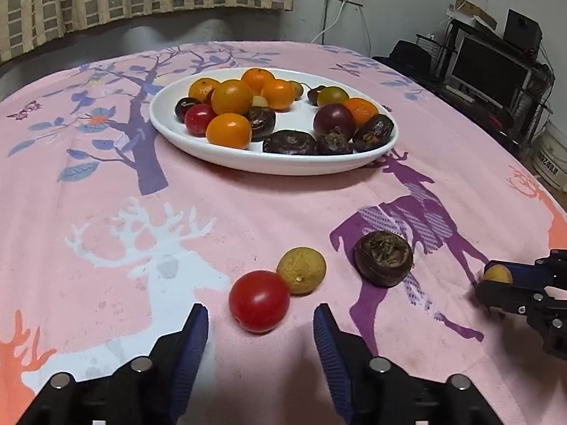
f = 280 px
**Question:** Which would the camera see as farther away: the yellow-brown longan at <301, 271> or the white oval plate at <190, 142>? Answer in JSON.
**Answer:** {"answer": "white oval plate"}

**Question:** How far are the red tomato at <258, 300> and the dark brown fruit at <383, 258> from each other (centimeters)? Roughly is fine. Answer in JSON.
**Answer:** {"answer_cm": 8}

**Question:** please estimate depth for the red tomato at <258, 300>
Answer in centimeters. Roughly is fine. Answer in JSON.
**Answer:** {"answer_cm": 13}

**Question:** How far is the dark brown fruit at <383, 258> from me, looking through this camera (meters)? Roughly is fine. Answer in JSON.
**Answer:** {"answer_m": 0.16}

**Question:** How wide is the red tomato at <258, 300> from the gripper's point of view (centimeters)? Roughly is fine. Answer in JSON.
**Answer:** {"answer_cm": 3}

